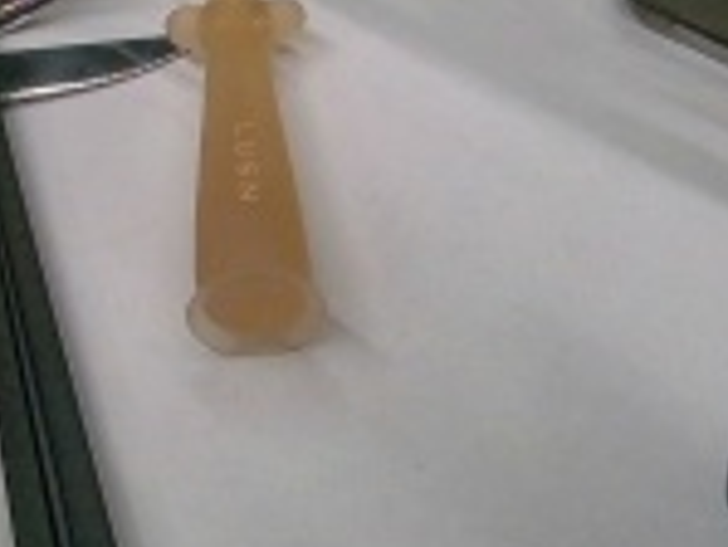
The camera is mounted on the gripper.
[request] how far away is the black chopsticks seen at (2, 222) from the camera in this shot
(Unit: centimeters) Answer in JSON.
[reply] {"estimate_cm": 17.9}
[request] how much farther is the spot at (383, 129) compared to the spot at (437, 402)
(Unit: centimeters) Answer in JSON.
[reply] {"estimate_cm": 3.6}
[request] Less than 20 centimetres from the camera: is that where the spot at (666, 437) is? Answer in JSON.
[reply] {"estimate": true}
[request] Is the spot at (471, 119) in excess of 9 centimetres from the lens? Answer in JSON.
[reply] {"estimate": true}
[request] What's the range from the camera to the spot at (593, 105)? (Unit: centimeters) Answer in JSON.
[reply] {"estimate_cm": 20.5}
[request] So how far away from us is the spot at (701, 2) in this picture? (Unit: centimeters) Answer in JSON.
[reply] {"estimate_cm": 20.6}
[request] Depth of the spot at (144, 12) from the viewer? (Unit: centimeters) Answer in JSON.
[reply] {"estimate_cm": 22.2}
